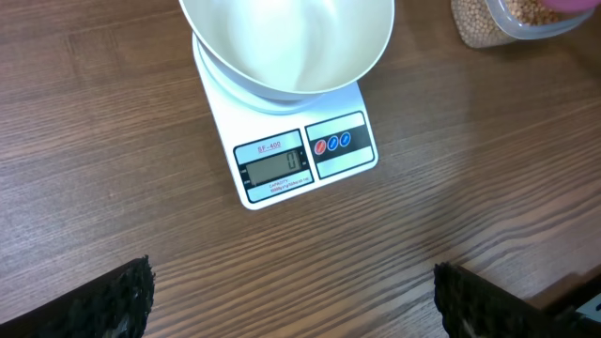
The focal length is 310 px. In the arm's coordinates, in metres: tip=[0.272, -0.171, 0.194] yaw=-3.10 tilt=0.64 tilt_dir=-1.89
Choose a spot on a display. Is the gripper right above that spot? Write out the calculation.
Display: at (278, 165)
Going straight down, the gripper lands at: (244, 233)
Error right in the picture ≈ 0.029 m
Error up in the picture ≈ 0.064 m
Picture right, in the arm's axes = (cos(yaw), sin(yaw)) = (cos(-3.10), sin(-3.10)) = (-0.999, -0.042)
Picture up, in the arm's axes = (-sin(yaw), cos(yaw)) = (0.042, -0.999)
Move = error right * picture right + error up * picture up = 0.029 * (-0.999, -0.042) + 0.064 * (0.042, -0.999) = (-0.026, -0.065) m
Goal = tip + move = (0.272, -0.171) + (-0.026, -0.065) = (0.246, -0.236) m
Distance to move = sqrt((-0.026)^2 + (-0.065)^2) = 0.070 m
Lined up (within 0.02 m)? 0.070 >= 0.02, so no
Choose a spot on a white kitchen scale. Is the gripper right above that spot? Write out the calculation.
White kitchen scale: at (299, 144)
Going straight down, the gripper lands at: (244, 233)
Error right in the picture ≈ 0.049 m
Error up in the picture ≈ 0.086 m
Picture right, in the arm's axes = (cos(yaw), sin(yaw)) = (cos(-3.10), sin(-3.10)) = (-0.999, -0.042)
Picture up, in the arm's axes = (-sin(yaw), cos(yaw)) = (0.042, -0.999)
Move = error right * picture right + error up * picture up = 0.049 * (-0.999, -0.042) + 0.086 * (0.042, -0.999) = (-0.045, -0.088) m
Goal = tip + move = (0.272, -0.171) + (-0.045, -0.088) = (0.227, -0.259) m
Distance to move = sqrt((-0.045)^2 + (-0.088)^2) = 0.099 m
Lined up (within 0.02 m)? 0.099 >= 0.02, so no
